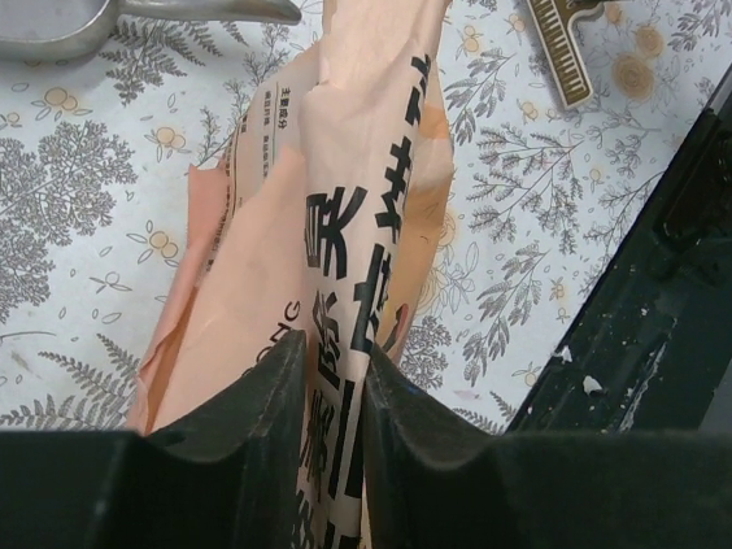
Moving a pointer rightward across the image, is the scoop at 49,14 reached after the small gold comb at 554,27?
No.
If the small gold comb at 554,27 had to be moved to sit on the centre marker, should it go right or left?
Left.
